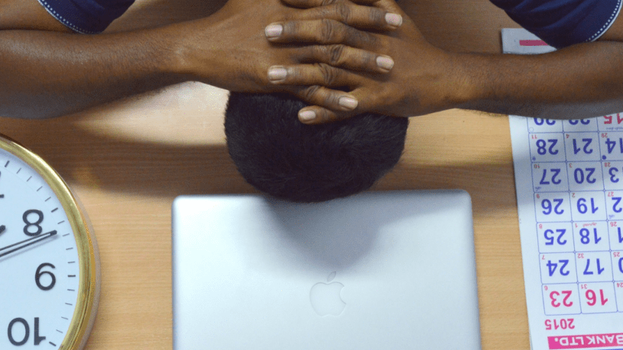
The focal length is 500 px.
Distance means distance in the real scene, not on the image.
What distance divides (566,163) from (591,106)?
12 cm

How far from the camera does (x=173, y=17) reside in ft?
2.35

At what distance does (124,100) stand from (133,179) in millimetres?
116

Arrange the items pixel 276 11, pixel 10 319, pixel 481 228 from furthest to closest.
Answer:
pixel 481 228 > pixel 10 319 > pixel 276 11

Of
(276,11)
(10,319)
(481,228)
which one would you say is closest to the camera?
(276,11)

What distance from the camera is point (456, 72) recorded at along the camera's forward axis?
0.57 meters

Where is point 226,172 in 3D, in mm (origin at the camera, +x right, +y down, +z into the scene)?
(-120, -4, 698)

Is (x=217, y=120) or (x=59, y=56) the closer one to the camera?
(x=59, y=56)

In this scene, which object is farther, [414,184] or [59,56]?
[414,184]

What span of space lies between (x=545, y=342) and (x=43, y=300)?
68 centimetres

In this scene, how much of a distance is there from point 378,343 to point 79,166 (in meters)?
0.47

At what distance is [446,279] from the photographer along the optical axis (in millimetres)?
654

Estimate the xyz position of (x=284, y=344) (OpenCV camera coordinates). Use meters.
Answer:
(-0.03, 0.21, 0.62)

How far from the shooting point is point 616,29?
2.09ft

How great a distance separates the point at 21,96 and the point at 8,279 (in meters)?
0.24

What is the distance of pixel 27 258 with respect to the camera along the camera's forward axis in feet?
2.06

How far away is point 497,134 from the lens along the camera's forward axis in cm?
75

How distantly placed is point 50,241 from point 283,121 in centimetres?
37

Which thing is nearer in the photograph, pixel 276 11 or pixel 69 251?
pixel 276 11

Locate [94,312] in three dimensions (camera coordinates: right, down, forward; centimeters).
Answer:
(-29, 18, 65)

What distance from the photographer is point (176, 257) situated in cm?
64

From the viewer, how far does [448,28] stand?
0.76 m

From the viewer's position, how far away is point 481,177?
0.74 m
